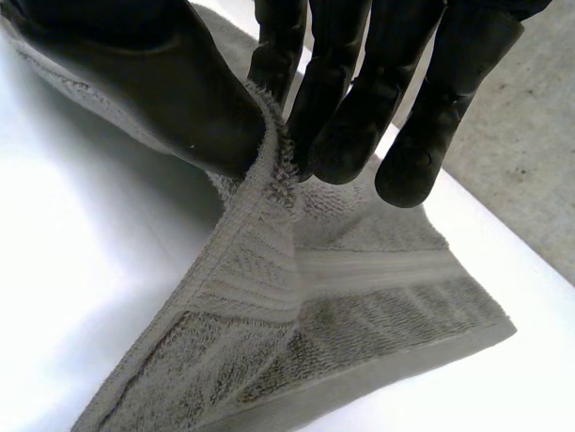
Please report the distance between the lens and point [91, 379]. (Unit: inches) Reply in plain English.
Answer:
That's 6.8 in.
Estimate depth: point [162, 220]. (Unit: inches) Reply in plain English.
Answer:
I'd say 9.6 in.
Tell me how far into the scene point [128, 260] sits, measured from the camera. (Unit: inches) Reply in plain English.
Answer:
Approximately 8.5 in.
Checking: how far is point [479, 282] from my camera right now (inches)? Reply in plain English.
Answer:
The camera is 16.9 in from point [479, 282].
